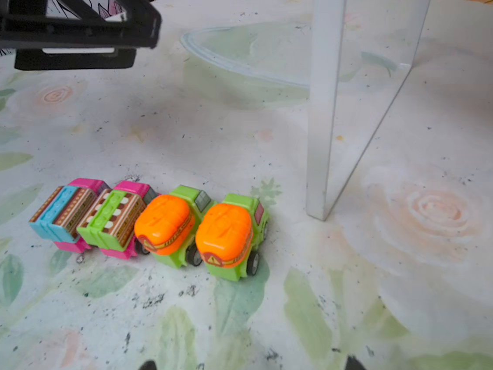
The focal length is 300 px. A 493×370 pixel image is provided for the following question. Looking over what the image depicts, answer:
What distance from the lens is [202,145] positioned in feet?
0.821

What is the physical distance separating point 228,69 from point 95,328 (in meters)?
0.266

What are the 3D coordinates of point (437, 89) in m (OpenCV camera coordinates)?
(0.170, -0.078, 0.267)

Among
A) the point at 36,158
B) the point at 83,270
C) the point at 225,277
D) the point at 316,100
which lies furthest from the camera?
the point at 36,158

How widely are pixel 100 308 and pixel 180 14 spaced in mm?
431

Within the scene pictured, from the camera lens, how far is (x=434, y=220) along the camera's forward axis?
0.580 ft

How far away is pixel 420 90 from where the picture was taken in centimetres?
26.8

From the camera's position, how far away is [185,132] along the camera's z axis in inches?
10.46

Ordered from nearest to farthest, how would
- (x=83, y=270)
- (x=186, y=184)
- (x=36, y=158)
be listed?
1. (x=83, y=270)
2. (x=186, y=184)
3. (x=36, y=158)

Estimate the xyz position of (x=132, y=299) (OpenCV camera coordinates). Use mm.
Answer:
(-64, 61, 165)

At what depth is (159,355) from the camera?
143 mm

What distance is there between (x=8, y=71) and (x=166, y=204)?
1.260 feet

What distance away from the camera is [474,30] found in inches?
13.07

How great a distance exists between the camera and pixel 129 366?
14.1cm

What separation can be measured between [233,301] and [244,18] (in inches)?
15.22

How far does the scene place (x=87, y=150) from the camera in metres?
0.263

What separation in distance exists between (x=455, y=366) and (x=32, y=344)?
211mm

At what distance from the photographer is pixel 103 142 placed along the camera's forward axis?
26.8cm

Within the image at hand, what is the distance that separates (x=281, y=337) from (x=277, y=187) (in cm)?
9.7

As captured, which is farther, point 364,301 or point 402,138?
point 402,138

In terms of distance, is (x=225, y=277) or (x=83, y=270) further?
(x=83, y=270)

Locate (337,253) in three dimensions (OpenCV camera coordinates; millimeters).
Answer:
(53, 38, 169)

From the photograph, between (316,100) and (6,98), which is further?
(6,98)
